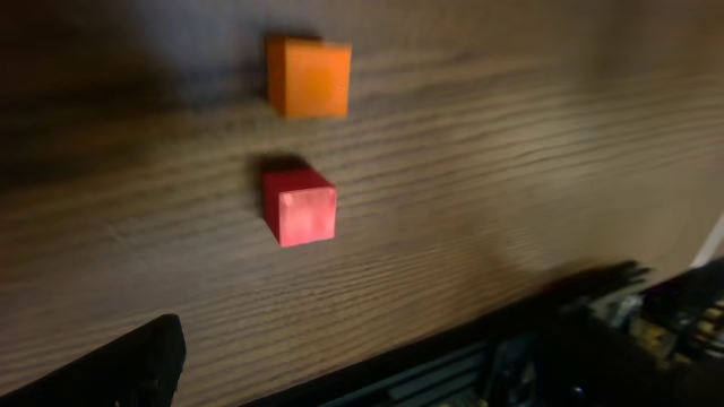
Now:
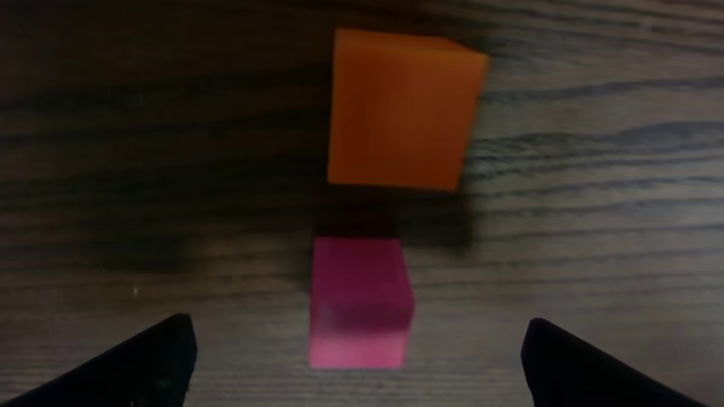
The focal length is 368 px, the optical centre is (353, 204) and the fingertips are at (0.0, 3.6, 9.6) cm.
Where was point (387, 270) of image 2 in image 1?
[314, 178]
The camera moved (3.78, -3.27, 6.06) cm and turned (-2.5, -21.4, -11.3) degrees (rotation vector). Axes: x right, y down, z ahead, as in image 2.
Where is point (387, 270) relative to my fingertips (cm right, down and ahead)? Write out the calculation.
Same point in image 1: (314, 178)
Lens distortion: small
With the camera's turn undone = (314, 178) rotated by (2.5, 21.4, 11.3) degrees = (461, 167)
Shift in y = 167 - 270 = -103 px
Pixels from centre = 167 - 204 = -37 px
Depth = (focal length × move down - pixels from centre × move ahead) / shift = (368 × (-3.27) - (-37) × 6.06) / (-103) = (-1203.36 - (-224.22)) / (-103) = -979.14 / (-103) = 9.5 cm
Right of the camera = (x - centre x) × depth / focal length = (387 - 353) × 9.5 / 368 = 0.9 cm
Down from the camera = (y - centre y) × depth / focal length = (270 - 204) × 9.5 / 368 = 1.7 cm
From the fingertips = (right, down, depth) - fingertips = (0.9, 1.7, 9.5) - (0.0, 3.6, 9.6) = (0.9, -1.9, -0.1) cm
Between the fingers? maybe
